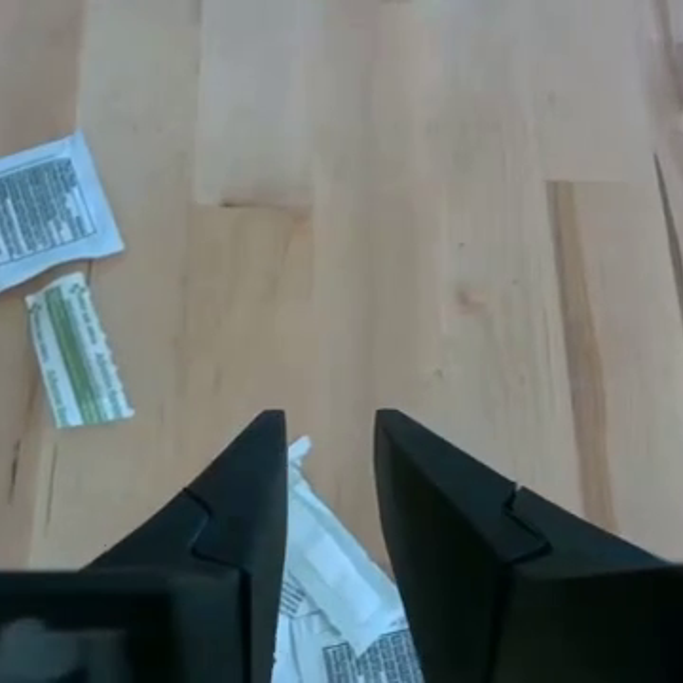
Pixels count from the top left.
How long is the striped strip at pixel x=78, y=355 in actual size?
A) 0.111 meters
B) 0.051 meters
Answer: B
How wide is the striped strip at pixel x=78, y=355, for grasping purposes?
A) 0.076 meters
B) 0.023 meters
C) 0.051 meters
D) 0.034 meters
Answer: B
Looking at this photo, what's the depth of the white packet at pixel x=323, y=556?
A) 0.374 meters
B) 0.192 meters
C) 0.728 meters
D) 1.418 meters
Answer: B
Length of the straight line joining the striped strip at pixel x=78, y=355 and the white packet at pixel x=323, y=556?
A) 0.165 meters
B) 0.103 meters
C) 0.064 meters
Answer: B
